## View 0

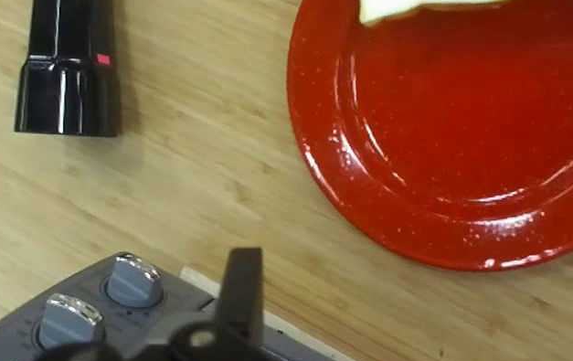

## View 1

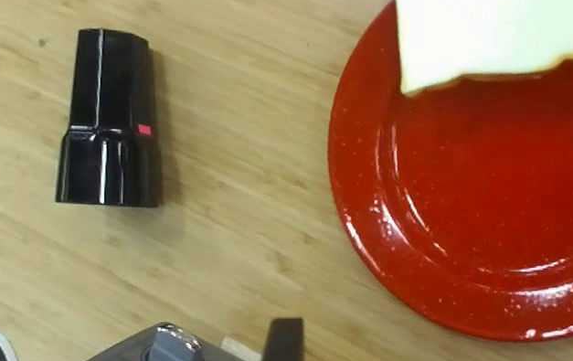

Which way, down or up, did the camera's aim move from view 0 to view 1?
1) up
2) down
1)
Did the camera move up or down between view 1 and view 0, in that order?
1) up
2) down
2)
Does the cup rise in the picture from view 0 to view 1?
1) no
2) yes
1)
